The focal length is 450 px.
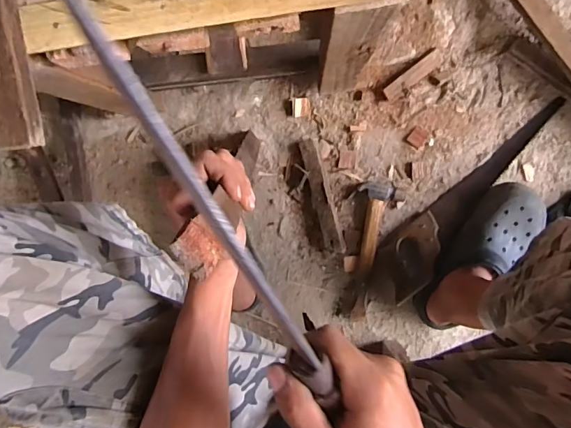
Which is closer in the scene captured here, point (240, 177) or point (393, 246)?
point (240, 177)

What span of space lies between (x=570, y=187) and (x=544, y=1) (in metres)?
0.308

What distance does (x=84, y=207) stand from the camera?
54.5cm

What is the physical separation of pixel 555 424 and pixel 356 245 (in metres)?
0.445

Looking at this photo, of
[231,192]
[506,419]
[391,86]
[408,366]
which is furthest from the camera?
[391,86]

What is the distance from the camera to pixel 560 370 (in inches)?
15.15

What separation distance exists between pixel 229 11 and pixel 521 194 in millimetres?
555

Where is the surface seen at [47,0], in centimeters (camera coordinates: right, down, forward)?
(-19.0, -17.1, 35.7)

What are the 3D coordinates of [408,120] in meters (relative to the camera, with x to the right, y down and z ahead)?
(0.211, -0.161, 0.768)

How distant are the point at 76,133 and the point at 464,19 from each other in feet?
2.192

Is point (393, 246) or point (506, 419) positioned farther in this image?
point (393, 246)

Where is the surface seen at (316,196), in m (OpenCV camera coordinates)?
(0.053, -0.030, 0.777)

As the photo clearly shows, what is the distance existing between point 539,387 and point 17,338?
44.0 centimetres

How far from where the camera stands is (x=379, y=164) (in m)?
0.778

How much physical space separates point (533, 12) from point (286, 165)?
1.475ft

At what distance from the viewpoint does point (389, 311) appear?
31.77 inches

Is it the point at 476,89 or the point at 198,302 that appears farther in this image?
the point at 476,89

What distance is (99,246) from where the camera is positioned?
46.3 cm

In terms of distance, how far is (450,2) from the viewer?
72.3 cm

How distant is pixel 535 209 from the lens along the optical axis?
2.301 ft

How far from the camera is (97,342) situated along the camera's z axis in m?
0.388

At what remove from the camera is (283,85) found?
2.478 ft

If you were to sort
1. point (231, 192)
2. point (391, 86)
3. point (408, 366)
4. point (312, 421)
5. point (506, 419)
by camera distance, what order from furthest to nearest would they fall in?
1. point (391, 86)
2. point (408, 366)
3. point (506, 419)
4. point (231, 192)
5. point (312, 421)
